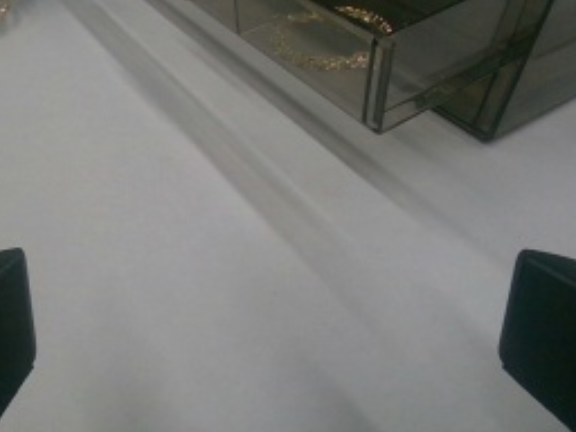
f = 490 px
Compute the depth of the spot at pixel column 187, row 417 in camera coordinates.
It's roughly 12.3 centimeters from the lens.
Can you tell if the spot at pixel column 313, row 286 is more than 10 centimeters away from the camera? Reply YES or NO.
YES
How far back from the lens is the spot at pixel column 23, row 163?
Roughly 18.8 centimeters.
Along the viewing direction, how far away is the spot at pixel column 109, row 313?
The depth is 14.2 centimeters.
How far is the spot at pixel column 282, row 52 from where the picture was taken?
17.7 centimeters or so.
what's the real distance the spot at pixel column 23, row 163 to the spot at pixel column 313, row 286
Estimated: 12.8 centimeters.
